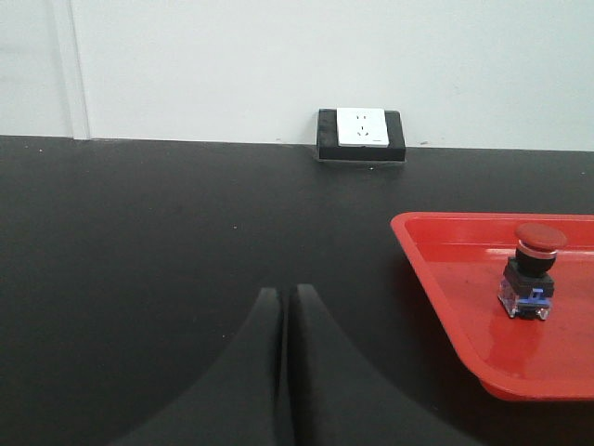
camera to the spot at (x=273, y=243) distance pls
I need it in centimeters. 50.3 cm
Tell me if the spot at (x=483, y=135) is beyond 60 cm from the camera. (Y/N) Y
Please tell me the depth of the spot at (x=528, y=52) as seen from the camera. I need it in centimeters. 79.3 cm
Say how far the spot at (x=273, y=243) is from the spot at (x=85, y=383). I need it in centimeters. 23.7 cm
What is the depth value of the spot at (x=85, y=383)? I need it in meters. 0.316 m
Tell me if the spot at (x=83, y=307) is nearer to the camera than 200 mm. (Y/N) N
